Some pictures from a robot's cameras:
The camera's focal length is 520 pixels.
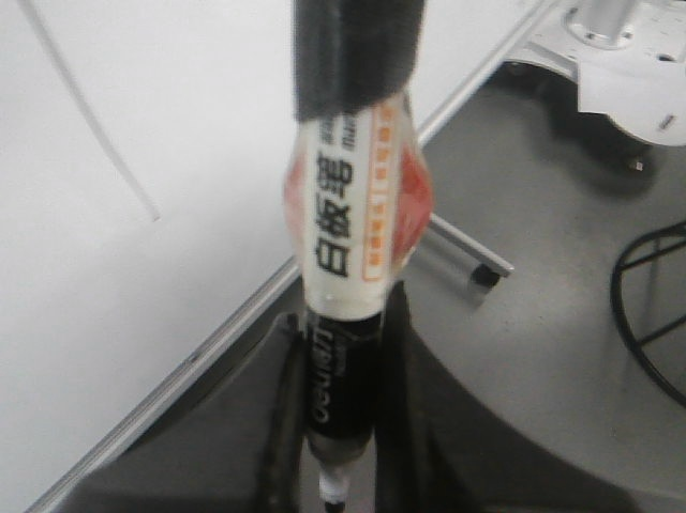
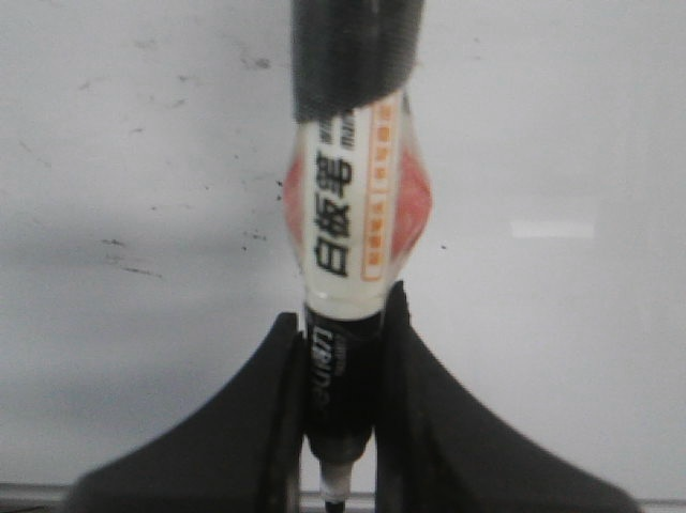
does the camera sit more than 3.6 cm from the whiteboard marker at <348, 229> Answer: Yes
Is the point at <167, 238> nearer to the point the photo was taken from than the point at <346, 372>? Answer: No
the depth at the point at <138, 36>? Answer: ~13.9 cm
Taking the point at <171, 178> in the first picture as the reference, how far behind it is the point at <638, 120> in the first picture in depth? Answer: ~104.4 cm
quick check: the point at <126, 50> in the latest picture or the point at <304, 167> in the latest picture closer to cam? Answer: The point at <304, 167> in the latest picture
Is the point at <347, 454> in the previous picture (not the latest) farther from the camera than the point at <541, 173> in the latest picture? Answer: No
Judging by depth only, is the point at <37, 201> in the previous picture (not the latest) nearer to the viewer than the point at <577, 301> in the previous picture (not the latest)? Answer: Yes
